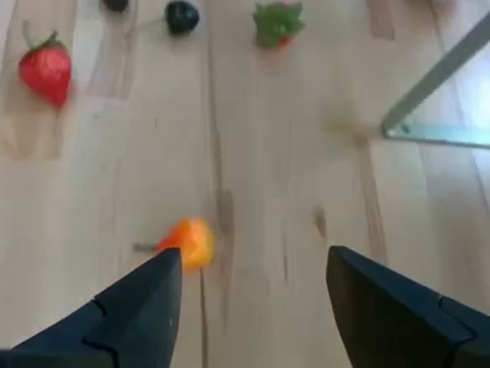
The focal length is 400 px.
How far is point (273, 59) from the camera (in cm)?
31.3
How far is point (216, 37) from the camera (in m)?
0.309
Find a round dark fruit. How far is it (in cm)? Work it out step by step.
Pixel: (183, 17)
Edge pixels: (166, 17), (199, 17)
Apparent span = 199 - 166 = 33 px
True span ≈ 2.4 cm
Distance = focal length × true span / apparent span = 400 × 2.4 / 33 = 29.1 cm
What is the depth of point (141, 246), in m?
0.245
